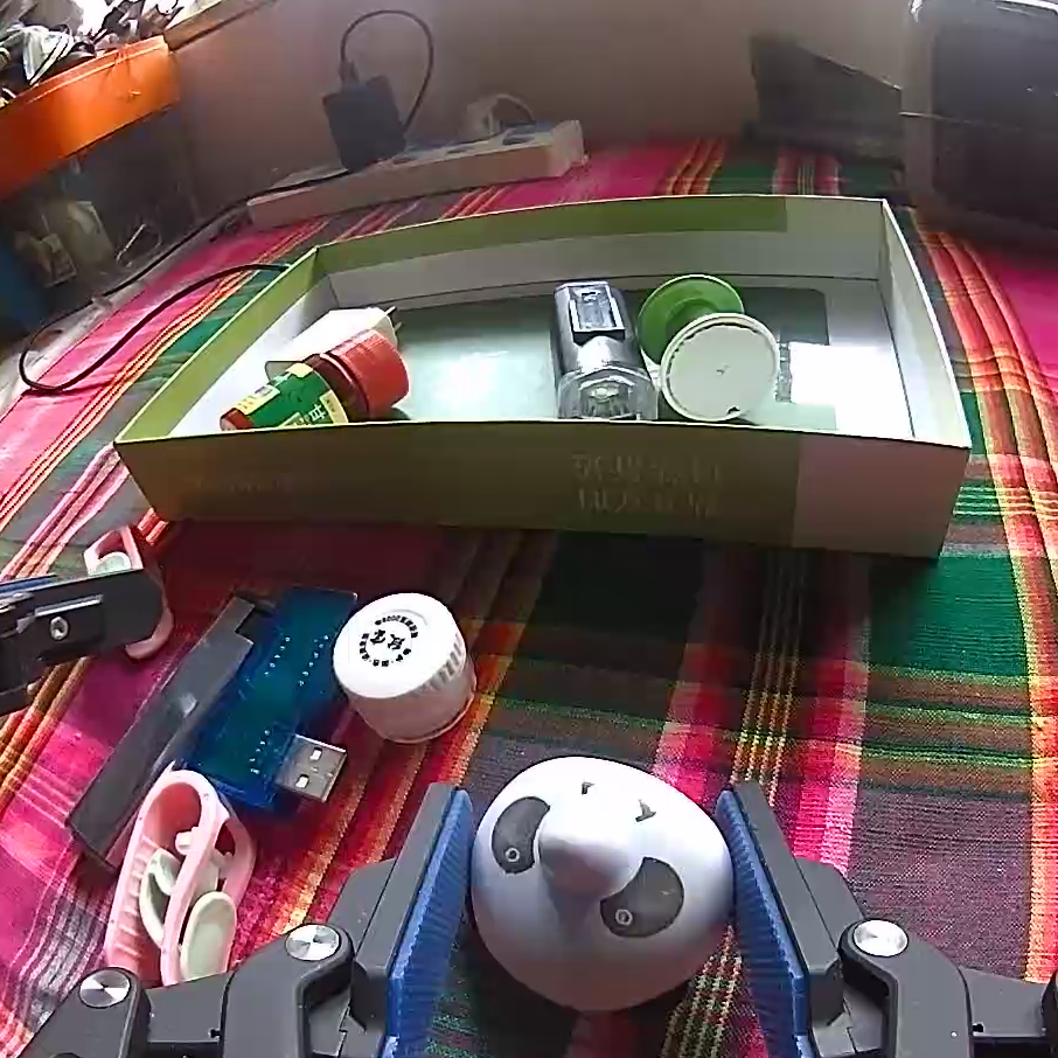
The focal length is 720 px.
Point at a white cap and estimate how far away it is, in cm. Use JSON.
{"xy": [405, 665], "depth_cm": 13.8}
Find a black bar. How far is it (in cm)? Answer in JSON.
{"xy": [160, 729], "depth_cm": 14.9}
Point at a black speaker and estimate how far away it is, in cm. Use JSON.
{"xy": [1018, 110], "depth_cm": 22.3}
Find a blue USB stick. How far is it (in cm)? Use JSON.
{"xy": [277, 694], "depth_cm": 14.7}
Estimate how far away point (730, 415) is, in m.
0.197
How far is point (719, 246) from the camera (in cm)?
24.3
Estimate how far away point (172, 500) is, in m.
0.205
